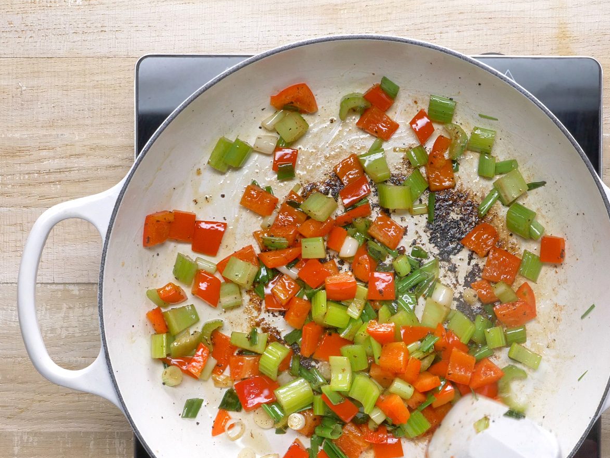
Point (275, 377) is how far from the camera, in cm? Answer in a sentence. The depth of point (275, 377) is 47.0 centimetres.
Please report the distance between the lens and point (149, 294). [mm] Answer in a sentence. From where the picture was taken, point (149, 294) is about 470 millimetres away.
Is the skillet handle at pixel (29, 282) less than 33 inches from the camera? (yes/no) Yes.
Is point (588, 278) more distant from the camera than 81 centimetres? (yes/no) No.
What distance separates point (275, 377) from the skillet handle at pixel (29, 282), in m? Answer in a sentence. The distance of point (275, 377) from the skillet handle at pixel (29, 282) is about 0.155 metres.
